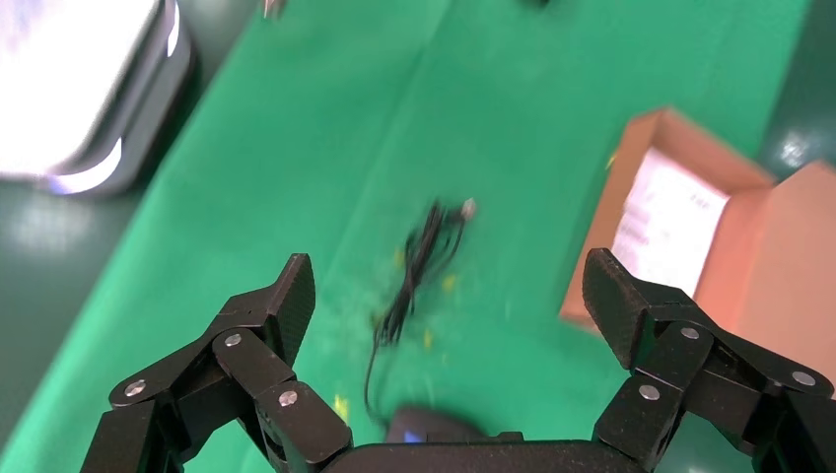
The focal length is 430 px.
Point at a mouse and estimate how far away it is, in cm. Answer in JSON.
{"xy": [434, 426], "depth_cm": 40.6}
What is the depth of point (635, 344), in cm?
11.6
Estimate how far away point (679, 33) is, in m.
0.520
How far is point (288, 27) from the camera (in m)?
0.371
